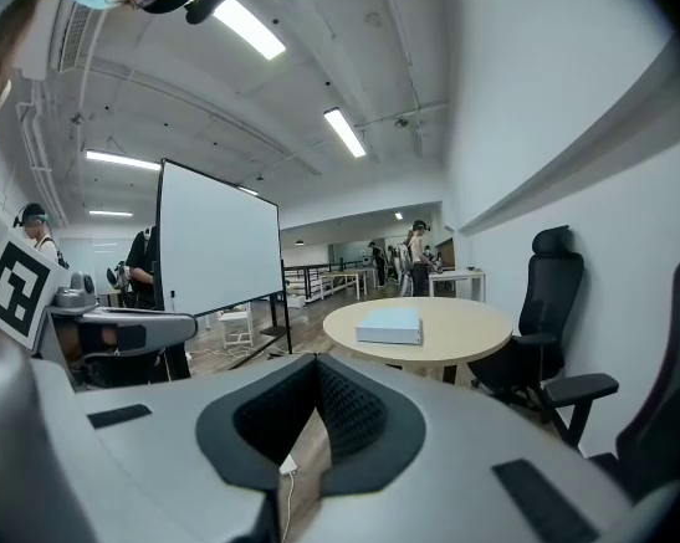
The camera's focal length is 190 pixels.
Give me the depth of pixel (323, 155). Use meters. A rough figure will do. 3.7m.
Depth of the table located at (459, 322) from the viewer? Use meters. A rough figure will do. 0.8m.
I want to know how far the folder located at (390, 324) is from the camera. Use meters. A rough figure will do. 0.7m.
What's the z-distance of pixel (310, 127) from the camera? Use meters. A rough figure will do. 2.8m.
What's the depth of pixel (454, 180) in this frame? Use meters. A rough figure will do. 2.8m.
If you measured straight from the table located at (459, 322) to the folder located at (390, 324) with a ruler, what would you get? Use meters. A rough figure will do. 0.4m.
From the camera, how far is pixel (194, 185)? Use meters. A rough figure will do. 0.9m.
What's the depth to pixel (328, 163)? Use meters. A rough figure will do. 4.1m.
